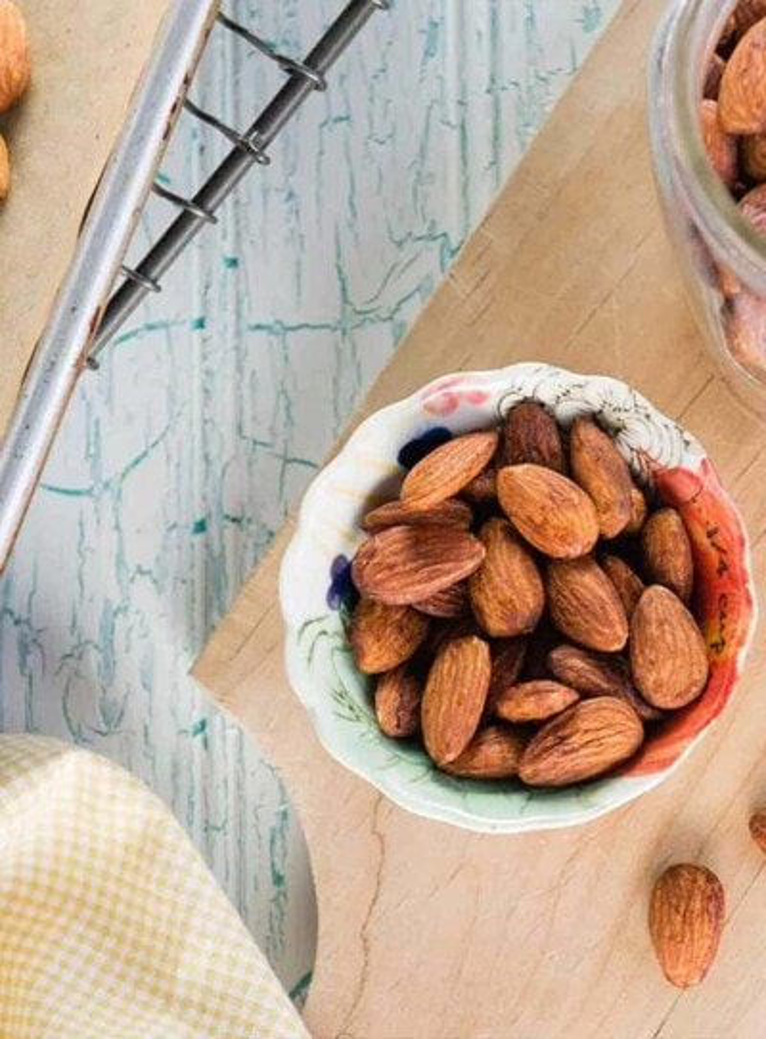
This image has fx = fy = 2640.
(1) Tell me the distance between the camera and the white ceramic bowl located at <383, 475>. No need to be exact.
Solution: Approx. 489 millimetres.
(2) Tell me the distance from the viewpoint to the surface at <554, 335>. No need to be exact.
Solution: Approx. 513 millimetres.
(3) If I'm looking through this camera, how far away is the single almond on wooden board located at <686, 923>? No need to be exact.
Solution: Approx. 499 millimetres.
